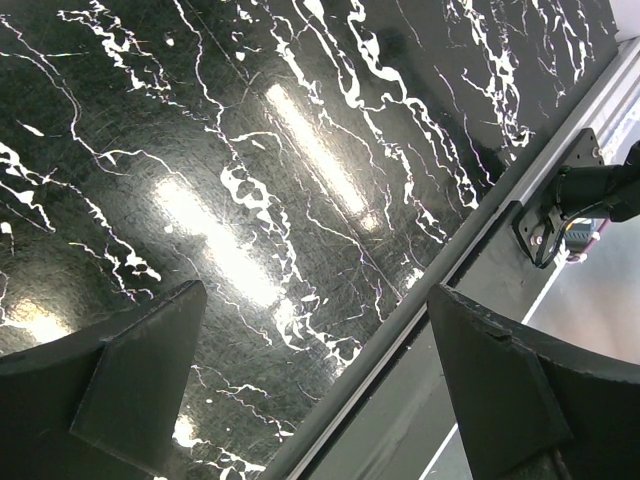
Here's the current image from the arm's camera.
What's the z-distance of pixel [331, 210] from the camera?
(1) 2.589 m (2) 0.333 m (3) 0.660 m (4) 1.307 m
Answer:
2
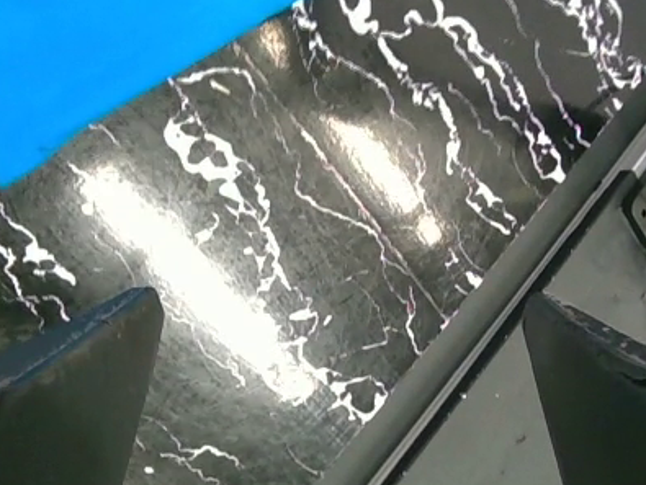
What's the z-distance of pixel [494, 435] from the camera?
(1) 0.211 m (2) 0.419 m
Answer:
2
